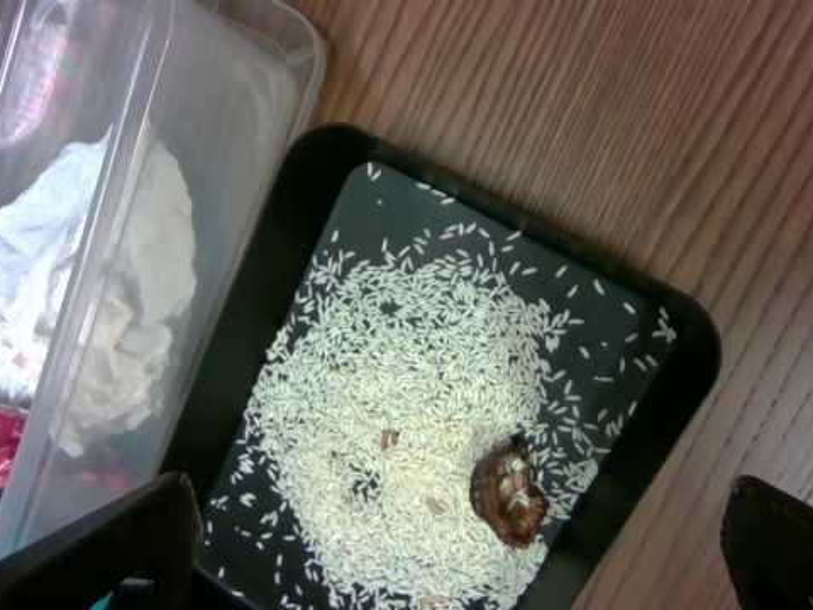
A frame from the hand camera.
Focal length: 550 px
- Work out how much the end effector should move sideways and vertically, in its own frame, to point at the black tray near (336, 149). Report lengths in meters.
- 0.05 m to the left, then 0.03 m up
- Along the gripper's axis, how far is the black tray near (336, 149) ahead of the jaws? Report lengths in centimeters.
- 17 cm
